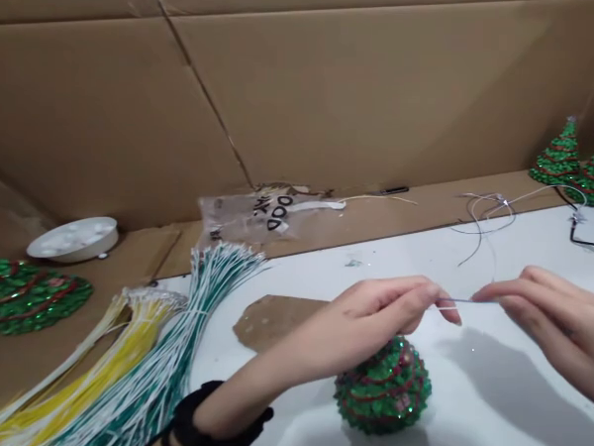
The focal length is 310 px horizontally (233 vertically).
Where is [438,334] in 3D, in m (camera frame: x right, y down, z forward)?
(0.175, 0.184, 0.387)

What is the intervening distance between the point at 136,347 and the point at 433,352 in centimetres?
35.5

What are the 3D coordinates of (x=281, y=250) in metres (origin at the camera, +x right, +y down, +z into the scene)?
(-0.020, 0.059, 0.580)

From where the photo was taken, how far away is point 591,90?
0.449 m

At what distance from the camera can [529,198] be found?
528mm

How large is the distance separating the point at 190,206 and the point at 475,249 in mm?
549

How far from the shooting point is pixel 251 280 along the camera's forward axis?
55.3cm

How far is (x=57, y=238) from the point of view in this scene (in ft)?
2.201

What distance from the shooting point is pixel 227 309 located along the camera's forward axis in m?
0.518

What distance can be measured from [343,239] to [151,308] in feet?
0.925

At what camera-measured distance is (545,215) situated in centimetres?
48.7

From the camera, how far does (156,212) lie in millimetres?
707

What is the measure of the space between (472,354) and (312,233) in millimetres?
345

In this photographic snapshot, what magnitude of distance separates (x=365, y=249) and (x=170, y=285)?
1.011ft

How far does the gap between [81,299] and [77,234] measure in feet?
0.515

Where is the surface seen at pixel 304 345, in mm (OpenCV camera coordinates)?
(8, 94, 210)

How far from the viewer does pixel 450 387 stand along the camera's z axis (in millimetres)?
341

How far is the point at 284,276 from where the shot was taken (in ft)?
1.769
